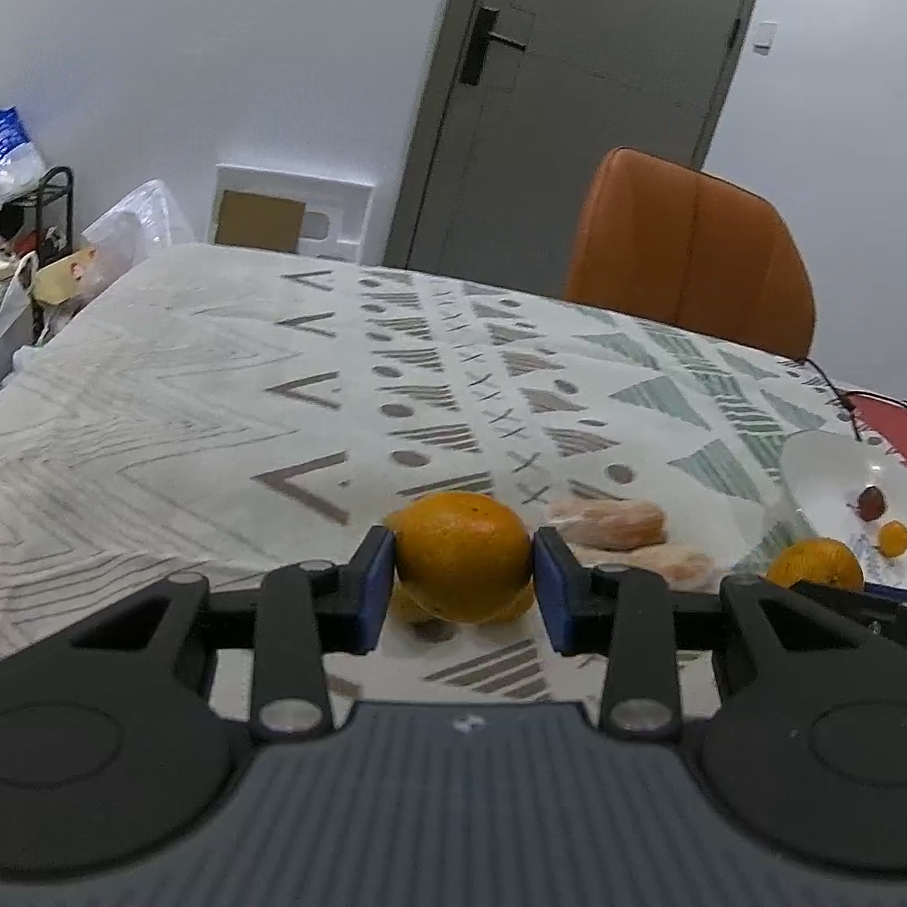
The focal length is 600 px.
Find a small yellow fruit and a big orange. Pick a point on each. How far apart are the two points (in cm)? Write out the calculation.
Small yellow fruit: at (895, 538), depth ≈ 31.5 cm
Big orange: at (461, 545), depth ≈ 13.3 cm
Gap in the image plane ≈ 29.0 cm
Depth gap = 31.5 - 13.3 = 18.2 cm
Distance = √(gap in the image plane² + depth gap²) = √(29.0² + 18.2²) = 34.2 cm
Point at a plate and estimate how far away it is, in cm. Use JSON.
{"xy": [827, 469], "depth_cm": 36.8}
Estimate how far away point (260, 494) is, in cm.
24.4
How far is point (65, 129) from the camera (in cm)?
132.0
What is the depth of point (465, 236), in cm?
170.4
